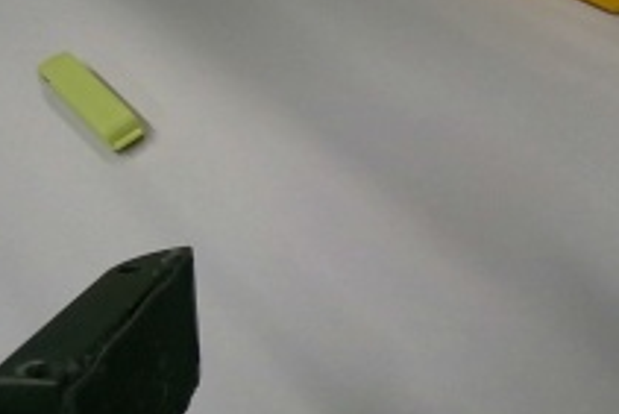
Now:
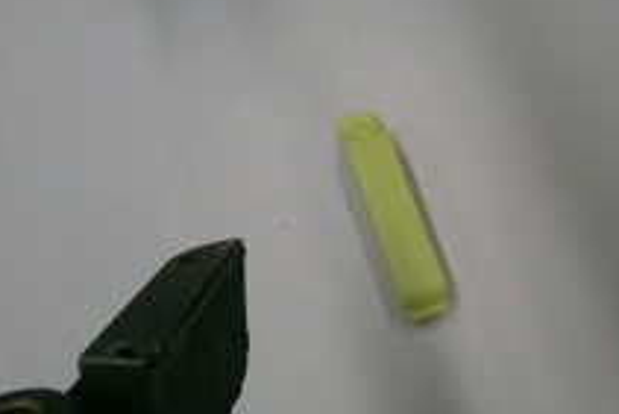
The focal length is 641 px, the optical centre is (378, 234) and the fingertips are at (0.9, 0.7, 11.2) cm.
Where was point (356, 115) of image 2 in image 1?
[50, 55]
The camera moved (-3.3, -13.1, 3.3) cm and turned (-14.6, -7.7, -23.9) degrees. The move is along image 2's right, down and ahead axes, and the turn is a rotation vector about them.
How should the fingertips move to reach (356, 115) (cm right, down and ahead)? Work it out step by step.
Same point in image 1: (50, 55)
Lens distortion: small
With the camera's turn undone = (50, 55) rotated by (14.6, 7.7, 23.9) degrees = (256, -236)
Parallax in y = -236 − 115 = -351 px
Pixels from centre = -236 − 234 = -470 px
Depth = (focal length × move down − pixels from centre × move ahead) ÷ parallax = (641 × (-13.1) − (-470) × 3.3) ÷ (-351) = (-8397.1 − (-1551)) ÷ (-351) = -6846.1 ÷ (-351) = 19.5 cm
Right of the camera = (x − centre x) × depth ÷ focal length = (356 − 378) × 19.5 ÷ 641 = -0.7 cm
Down from the camera = (y − centre y) × depth ÷ focal length = (115 − 234) × 19.5 ÷ 641 = -3.6 cm
From the fingertips = (right, down, depth) − fingertips = (-0.7, -3.6, 19.5) − (0.9, 0.7, 11.2) = (-1.6, -4.3, 8.3) cm
Would the fingertips close on that exact spot? no
